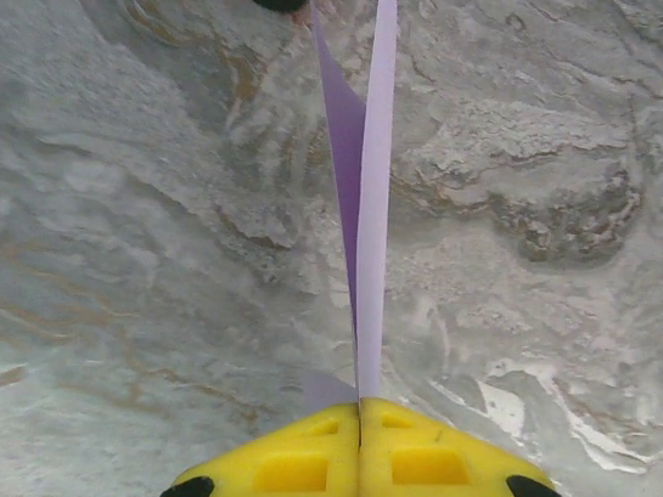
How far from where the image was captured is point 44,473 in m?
0.196

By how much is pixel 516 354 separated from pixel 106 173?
0.749 ft

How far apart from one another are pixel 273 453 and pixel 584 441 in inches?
10.10

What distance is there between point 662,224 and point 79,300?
0.342 m

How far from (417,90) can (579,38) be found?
0.437 feet

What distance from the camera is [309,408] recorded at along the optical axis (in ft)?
0.743

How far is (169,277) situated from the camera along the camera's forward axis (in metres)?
0.219

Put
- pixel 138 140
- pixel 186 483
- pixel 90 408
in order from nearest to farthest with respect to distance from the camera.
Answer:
pixel 186 483
pixel 90 408
pixel 138 140

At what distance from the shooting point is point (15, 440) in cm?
19.5

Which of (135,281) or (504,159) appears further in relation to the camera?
(504,159)

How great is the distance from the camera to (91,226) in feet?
0.702

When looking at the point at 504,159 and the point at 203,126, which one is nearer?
the point at 203,126

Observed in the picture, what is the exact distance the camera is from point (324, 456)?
0.232ft

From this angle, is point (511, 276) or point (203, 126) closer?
point (203, 126)

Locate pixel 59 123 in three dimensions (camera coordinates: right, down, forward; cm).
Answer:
(-12.2, -5.6, 21.7)

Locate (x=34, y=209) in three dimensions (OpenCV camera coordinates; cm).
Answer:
(-12.8, -1.7, 20.9)

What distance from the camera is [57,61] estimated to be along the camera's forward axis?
0.221 meters

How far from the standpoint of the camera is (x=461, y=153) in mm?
269

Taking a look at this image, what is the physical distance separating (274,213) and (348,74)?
0.088m

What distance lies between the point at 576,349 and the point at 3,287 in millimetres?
290

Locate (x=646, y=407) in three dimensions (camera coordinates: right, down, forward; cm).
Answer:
(19.1, 9.7, 27.7)

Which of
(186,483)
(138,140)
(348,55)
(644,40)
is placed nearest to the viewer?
(186,483)

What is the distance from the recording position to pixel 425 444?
7.2 cm
